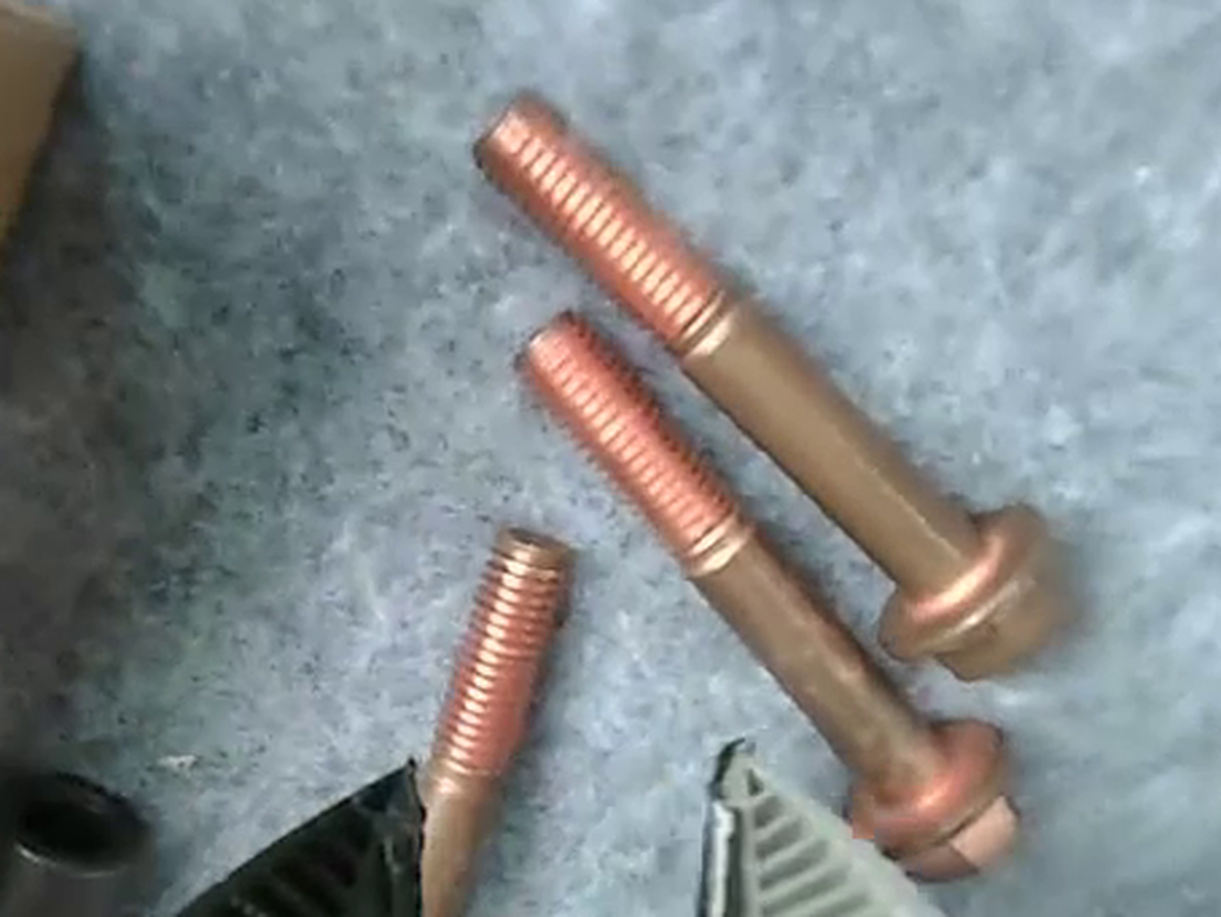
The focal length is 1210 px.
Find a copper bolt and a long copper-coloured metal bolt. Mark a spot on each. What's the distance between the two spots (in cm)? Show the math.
Copper bolt: at (520, 598), depth ~ 13.4 cm
Long copper-coloured metal bolt: at (926, 791), depth ~ 13.4 cm
Difference in the image plane ~ 4.9 cm
Depth difference = 13.4 - 13.4 = 0.0 cm
Distance = sqrt(difference in the image plane**2 + depth difference**2) = sqrt(4.9**2 + 0.0**2) = 4.9 cm
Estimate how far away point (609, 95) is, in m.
0.119
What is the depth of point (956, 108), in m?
0.117
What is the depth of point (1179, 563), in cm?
13.3
